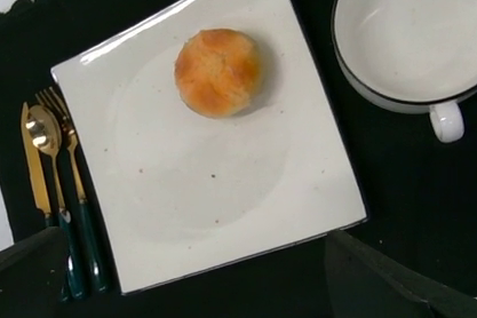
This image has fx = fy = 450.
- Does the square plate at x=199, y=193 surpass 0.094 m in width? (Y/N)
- Y
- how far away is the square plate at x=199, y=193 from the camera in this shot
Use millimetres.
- 365 mm
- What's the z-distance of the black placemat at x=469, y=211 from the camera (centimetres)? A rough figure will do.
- 30 cm
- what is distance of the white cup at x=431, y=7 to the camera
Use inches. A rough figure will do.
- 12 in
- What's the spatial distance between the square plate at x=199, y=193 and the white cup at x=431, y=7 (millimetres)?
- 213 mm
